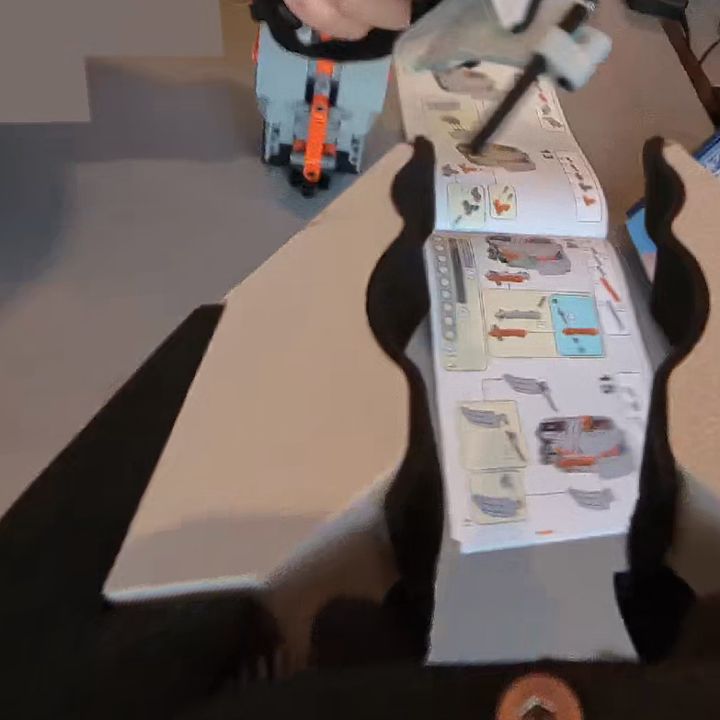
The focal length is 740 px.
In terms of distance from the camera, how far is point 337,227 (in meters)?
0.110

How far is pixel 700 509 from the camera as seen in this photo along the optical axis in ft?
0.222

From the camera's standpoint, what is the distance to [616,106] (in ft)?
1.766

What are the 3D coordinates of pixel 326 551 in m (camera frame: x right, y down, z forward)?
(-0.002, 0.016, 0.073)

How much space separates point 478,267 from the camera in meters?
0.423

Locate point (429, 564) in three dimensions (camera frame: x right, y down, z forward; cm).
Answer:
(3.3, 8.3, 33.8)

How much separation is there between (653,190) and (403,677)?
0.290 feet

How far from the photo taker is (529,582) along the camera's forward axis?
0.344 metres

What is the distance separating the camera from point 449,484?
1.191 ft

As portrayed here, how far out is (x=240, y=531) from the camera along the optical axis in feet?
0.249

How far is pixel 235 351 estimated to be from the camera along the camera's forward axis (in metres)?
0.094

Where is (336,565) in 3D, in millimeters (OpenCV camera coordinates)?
(-1, 18, 74)

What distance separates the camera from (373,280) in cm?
9.9
